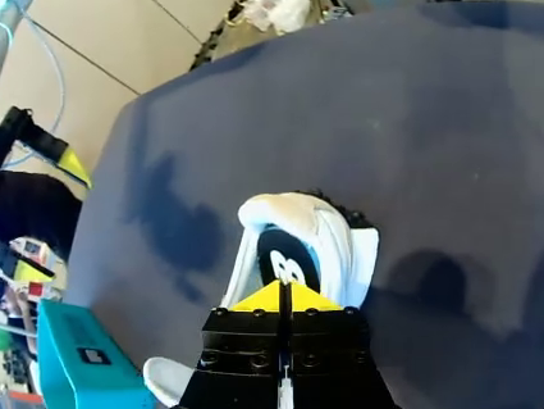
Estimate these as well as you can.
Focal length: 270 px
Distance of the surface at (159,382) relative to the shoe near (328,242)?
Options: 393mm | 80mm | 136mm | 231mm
136mm
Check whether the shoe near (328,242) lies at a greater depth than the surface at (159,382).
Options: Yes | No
Yes
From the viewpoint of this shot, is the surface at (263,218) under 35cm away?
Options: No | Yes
Yes
